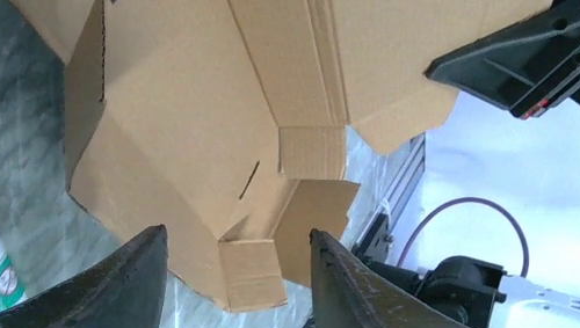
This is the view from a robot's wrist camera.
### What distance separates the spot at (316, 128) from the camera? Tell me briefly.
Its depth is about 32.9cm.

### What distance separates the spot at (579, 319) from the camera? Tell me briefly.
Its depth is about 46.5cm.

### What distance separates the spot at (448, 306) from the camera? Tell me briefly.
Its depth is about 48.3cm.

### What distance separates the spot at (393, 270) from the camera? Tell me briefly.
Its depth is about 55.5cm.

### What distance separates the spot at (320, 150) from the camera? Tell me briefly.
Its depth is about 33.6cm.

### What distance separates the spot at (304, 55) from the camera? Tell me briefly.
Its depth is about 27.1cm.

